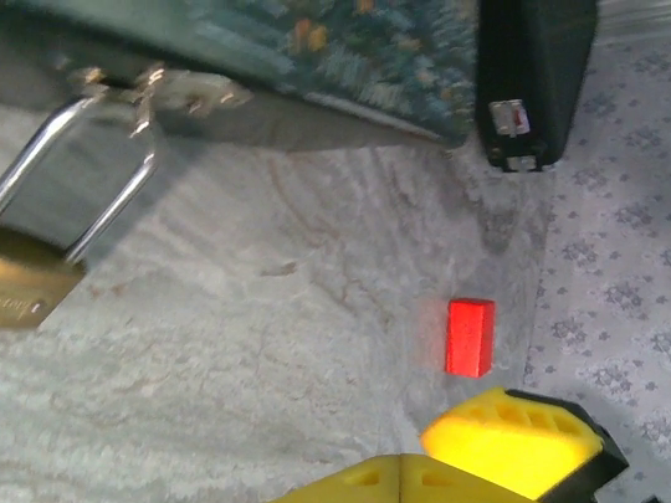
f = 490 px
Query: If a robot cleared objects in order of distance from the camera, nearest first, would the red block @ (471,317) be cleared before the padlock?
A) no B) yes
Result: A) no
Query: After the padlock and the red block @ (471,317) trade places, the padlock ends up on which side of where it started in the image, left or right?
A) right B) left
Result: A) right
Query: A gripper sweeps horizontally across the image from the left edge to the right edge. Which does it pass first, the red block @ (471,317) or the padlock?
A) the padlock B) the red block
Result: A) the padlock
